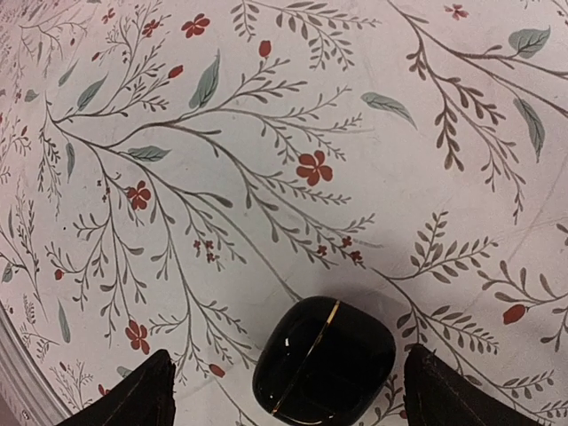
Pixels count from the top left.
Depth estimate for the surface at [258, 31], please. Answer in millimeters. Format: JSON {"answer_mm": 128}
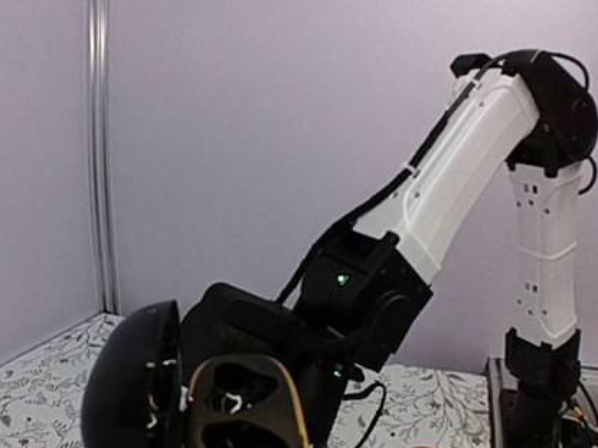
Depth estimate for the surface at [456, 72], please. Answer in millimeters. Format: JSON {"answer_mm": 413}
